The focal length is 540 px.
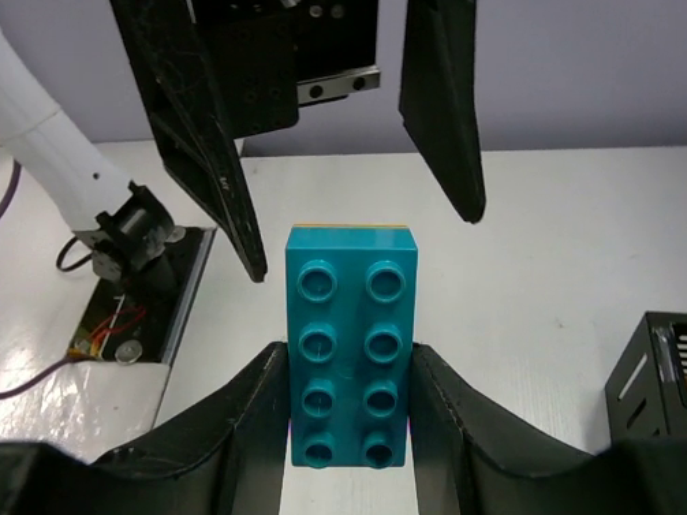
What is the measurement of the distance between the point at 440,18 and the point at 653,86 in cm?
65.8

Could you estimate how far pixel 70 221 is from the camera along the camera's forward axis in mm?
515

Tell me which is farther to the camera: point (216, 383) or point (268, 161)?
point (268, 161)

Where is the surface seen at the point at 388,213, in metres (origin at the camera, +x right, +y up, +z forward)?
(0.058, 0.055, 0.694)

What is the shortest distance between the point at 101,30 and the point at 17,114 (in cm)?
33.0

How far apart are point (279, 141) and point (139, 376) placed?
0.409 meters

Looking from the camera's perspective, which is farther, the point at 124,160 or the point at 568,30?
the point at 124,160

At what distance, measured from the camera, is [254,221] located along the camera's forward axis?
17.4 centimetres

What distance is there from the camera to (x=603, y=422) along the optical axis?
1.595 ft

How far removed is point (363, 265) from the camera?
5.07 inches

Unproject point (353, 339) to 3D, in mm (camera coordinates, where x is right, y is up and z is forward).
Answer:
(2, -20, 133)

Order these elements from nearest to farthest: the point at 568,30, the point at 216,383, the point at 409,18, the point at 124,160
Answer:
the point at 409,18, the point at 216,383, the point at 568,30, the point at 124,160

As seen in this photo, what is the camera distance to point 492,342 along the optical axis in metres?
0.555

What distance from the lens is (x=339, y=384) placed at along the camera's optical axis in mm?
136

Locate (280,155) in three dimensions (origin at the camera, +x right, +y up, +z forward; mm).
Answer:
(-96, 157, 839)

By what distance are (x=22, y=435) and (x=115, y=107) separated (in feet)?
1.588

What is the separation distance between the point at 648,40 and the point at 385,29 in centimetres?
32.1

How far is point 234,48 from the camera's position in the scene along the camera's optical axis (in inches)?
7.80

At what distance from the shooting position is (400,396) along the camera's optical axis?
0.137 metres

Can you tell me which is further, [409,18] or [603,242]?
[603,242]

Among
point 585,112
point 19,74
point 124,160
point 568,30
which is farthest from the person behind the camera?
point 124,160

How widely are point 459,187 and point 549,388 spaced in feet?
1.278

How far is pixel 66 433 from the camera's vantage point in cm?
54.5
